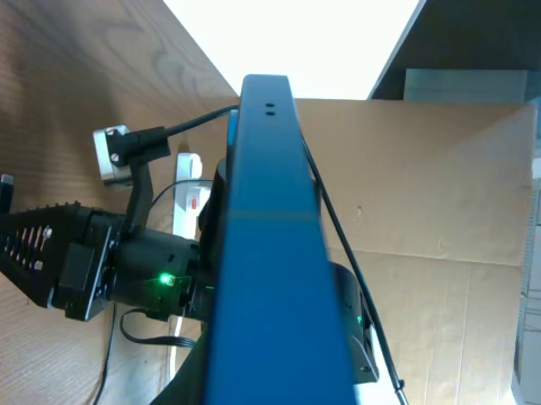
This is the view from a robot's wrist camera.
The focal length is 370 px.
Compute the depth of pixel 83,213 in camera coordinates.

Relative to the camera, pixel 83,213 sits at a depth of 23 cm.

Work out how far the cardboard panel at pixel 433,192 is from the camera's viewpoint.

The range from the camera to the cardboard panel at pixel 433,192 is 95 cm.

If I'm looking through this camera, how far away is pixel 77,240?

Pixel 77,240 lies at roughly 22 cm from the camera.

What's farther from the viewpoint: pixel 70,182 or pixel 202,198?

Of pixel 70,182 and pixel 202,198, the more distant from the viewpoint is pixel 202,198.

Farther one, pixel 139,327 or pixel 227,57?

From the camera's viewpoint, the farther of pixel 139,327 and pixel 227,57 is pixel 227,57.

If I'm looking through this camera, how far away is pixel 38,241?

The camera sees pixel 38,241 at a depth of 23 cm.

Distance from the cardboard panel at pixel 433,192 to pixel 202,198?

The segment joining pixel 202,198 and the cardboard panel at pixel 433,192 has a length of 63 cm.

